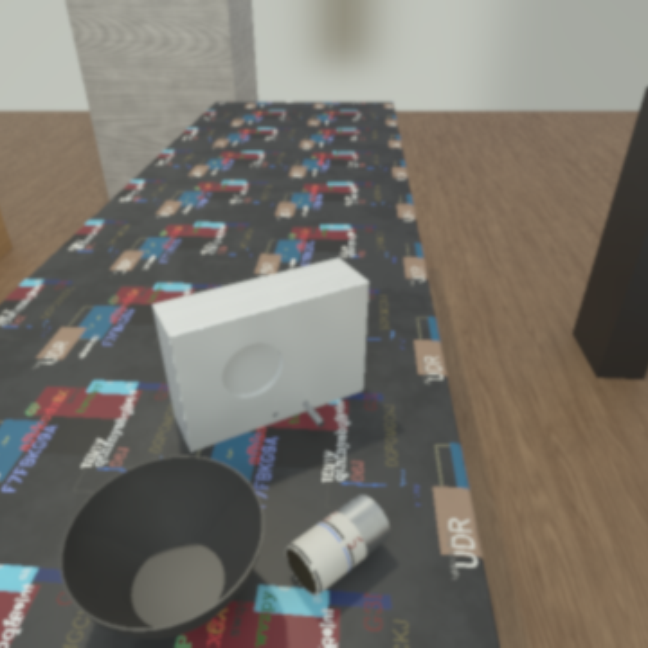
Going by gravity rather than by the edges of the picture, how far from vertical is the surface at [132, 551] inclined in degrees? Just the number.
35

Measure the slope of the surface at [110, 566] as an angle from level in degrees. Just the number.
57

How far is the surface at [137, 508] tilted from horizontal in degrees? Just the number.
62

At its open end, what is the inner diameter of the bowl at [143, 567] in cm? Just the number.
11

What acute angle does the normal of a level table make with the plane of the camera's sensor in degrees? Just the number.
33

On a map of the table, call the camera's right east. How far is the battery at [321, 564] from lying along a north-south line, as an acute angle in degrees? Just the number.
49

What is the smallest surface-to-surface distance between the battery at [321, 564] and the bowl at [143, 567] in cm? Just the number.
2

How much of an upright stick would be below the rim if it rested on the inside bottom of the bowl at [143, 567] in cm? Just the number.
5

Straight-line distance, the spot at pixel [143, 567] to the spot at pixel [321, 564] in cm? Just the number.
12

